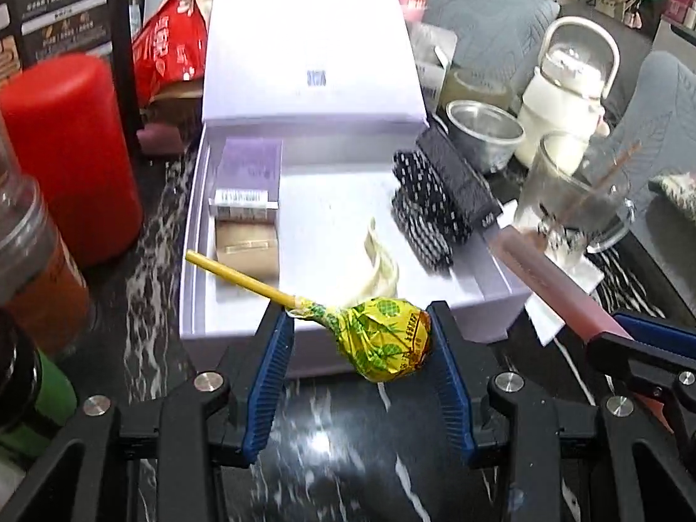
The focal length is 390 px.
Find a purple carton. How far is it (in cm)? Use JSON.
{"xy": [246, 182], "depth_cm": 27.4}
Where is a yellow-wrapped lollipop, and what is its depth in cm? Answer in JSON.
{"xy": [382, 334], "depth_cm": 10.2}
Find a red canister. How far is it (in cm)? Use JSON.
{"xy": [61, 111], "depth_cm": 18.4}
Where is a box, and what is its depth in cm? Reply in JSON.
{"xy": [309, 54], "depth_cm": 37.0}
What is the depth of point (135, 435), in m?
0.062
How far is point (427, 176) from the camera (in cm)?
31.5
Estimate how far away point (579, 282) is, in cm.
30.9
